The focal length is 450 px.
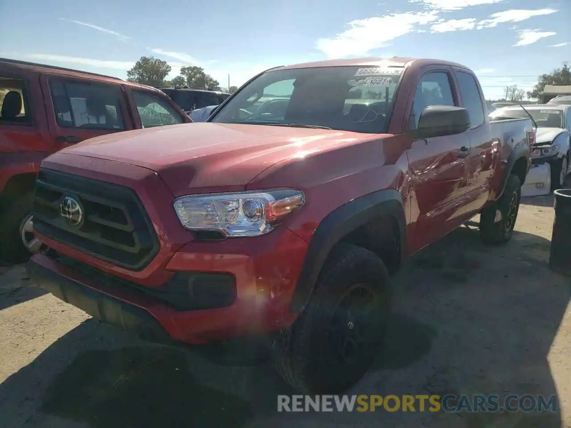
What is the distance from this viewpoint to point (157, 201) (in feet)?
6.29

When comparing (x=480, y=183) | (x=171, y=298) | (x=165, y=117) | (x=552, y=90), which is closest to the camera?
(x=171, y=298)

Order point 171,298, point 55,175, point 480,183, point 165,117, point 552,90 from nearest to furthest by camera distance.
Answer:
point 171,298, point 55,175, point 480,183, point 165,117, point 552,90

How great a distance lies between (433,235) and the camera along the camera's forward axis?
3.47 m

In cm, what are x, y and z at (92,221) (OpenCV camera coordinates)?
(-94, 4, 218)

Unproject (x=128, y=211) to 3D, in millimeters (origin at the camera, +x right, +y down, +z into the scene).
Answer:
(-691, -13, 1970)

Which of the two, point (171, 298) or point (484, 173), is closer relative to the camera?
point (171, 298)

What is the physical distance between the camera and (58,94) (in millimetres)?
4398

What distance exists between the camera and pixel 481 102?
4.46 m

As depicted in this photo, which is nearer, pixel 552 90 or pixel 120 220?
pixel 120 220

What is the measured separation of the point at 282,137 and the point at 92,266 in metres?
1.25

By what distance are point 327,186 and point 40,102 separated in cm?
336

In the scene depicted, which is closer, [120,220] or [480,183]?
[120,220]

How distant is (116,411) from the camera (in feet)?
7.91

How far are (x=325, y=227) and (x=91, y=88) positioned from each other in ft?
12.2

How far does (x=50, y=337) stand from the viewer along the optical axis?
10.4 ft

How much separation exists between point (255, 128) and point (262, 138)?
51 centimetres

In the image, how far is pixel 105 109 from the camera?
16.0 ft

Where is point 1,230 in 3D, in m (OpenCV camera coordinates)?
(-2.59, 0.15, 4.09)

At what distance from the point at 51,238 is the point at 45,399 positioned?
91 centimetres

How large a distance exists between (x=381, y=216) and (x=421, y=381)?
1068 millimetres

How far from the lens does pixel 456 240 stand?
219 inches

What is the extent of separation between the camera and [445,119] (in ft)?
9.37
